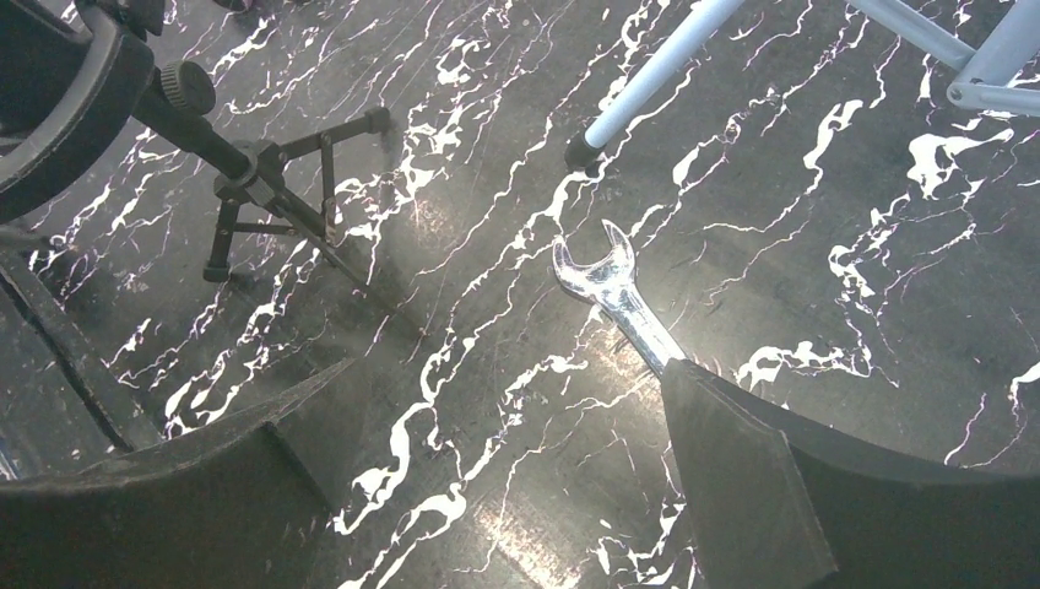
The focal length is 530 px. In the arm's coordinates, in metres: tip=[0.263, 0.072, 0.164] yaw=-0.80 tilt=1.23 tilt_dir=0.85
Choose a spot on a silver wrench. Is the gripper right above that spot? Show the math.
Silver wrench: pixel (601, 282)
Where the gripper would land: (576, 426)
Error right in the image ≈ 0.019 m
Error up in the image ≈ 0.079 m
Image right, in the arm's axes = (cos(yaw), sin(yaw)) = (cos(-0.80), sin(-0.80)) = (0.697, -0.717)
Image up, in the arm's axes = (-sin(yaw), cos(yaw)) = (0.717, 0.697)
Move = error right × image right + error up × image up = 0.019 × (0.697, -0.717) + 0.079 × (0.717, 0.697) = (0.070, 0.041) m
Goal = tip + move = (0.263, 0.072) + (0.070, 0.041) = (0.333, 0.113) m
Length of the move = √(0.070² + 0.041²) = 0.081 m
Lined up (within 0.02 m)? 0.081 ≥ 0.02, so no
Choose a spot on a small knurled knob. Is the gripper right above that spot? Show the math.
Small knurled knob: pixel (189, 91)
Where the gripper would land: (576, 426)
Error right in the image ≈ -0.145 m
Error up in the image ≈ 0.129 m
Image right, in the arm's axes = (cos(yaw), sin(yaw)) = (cos(-0.80), sin(-0.80)) = (0.697, -0.717)
Image up, in the arm's axes = (-sin(yaw), cos(yaw)) = (0.717, 0.697)
Move = error right × image right + error up × image up = -0.145 × (0.697, -0.717) + 0.129 × (0.717, 0.697) = (-0.009, 0.194) m
Goal = tip + move = (0.263, 0.072) + (-0.009, 0.194) = (0.254, 0.266) m
Length of the move = √((-0.009)² + 0.194²) = 0.194 m
Lined up (within 0.02 m)? 0.194 ≥ 0.02, so no
